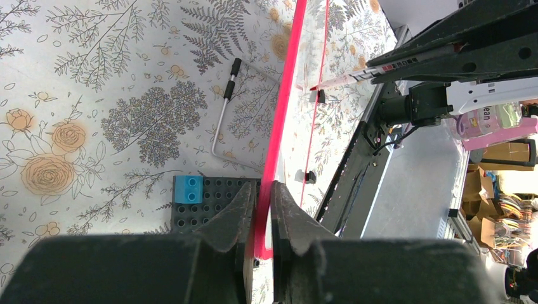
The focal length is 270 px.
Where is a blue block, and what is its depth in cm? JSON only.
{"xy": [188, 189], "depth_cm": 31.5}
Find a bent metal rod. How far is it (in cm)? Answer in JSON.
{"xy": [222, 117], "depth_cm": 37.8}
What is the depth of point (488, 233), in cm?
258.3
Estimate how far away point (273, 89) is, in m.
0.439
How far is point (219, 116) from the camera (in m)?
0.377
